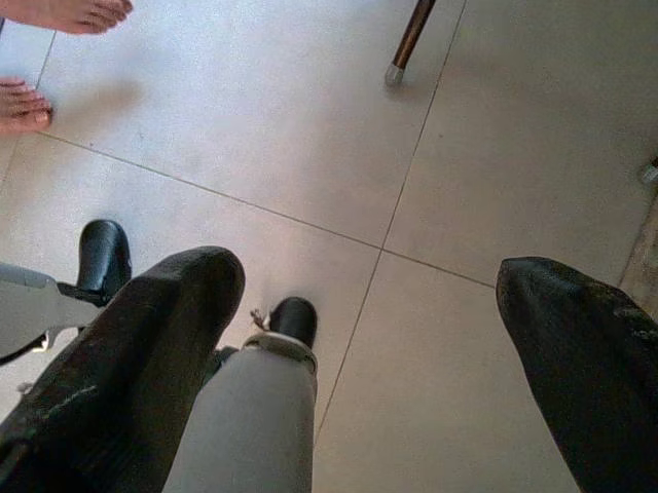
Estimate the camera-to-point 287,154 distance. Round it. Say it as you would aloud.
Twenty-five inches.
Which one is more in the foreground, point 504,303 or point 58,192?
Point 504,303.
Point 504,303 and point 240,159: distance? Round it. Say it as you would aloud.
Twenty-three inches.
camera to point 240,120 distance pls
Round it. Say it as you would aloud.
Twenty-five inches.
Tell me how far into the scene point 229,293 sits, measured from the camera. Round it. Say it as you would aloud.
Four inches.
